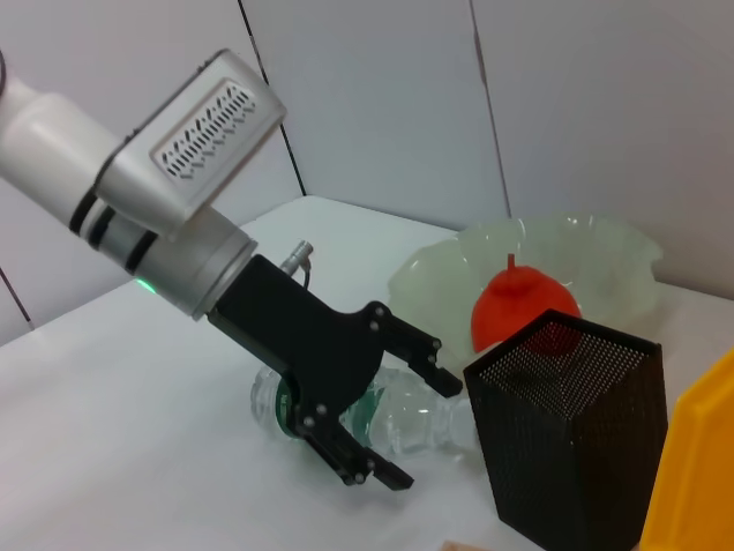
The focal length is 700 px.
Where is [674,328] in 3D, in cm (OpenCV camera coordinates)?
(23.4, 4.1, 53.4)

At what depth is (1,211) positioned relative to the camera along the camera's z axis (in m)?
0.826

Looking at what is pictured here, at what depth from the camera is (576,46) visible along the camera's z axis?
0.557 m

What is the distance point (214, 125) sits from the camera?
0.344 meters

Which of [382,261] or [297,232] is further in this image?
[297,232]

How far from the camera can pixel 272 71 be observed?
37.41 inches

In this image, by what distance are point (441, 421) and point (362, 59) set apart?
449mm

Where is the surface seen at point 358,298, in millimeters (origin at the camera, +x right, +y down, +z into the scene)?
(-9, 24, 713)

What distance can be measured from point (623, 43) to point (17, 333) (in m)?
0.749

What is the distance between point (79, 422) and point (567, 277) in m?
0.458

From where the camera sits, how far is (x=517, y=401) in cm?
34.3

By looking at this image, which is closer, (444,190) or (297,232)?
(444,190)

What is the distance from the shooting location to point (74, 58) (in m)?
0.829

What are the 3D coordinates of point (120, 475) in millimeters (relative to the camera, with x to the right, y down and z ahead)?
(-195, 158, 559)

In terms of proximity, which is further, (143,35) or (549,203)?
(143,35)

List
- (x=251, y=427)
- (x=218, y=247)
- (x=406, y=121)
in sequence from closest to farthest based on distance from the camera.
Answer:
1. (x=218, y=247)
2. (x=251, y=427)
3. (x=406, y=121)

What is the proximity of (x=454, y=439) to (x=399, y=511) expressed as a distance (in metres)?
0.066

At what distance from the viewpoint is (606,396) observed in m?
0.329

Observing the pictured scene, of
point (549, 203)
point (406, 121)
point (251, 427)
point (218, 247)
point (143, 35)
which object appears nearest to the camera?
point (218, 247)

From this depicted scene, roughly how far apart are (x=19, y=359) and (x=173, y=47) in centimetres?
41.9

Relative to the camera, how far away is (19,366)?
2.546 feet

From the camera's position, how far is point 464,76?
0.669 metres

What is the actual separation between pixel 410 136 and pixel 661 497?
1.791ft
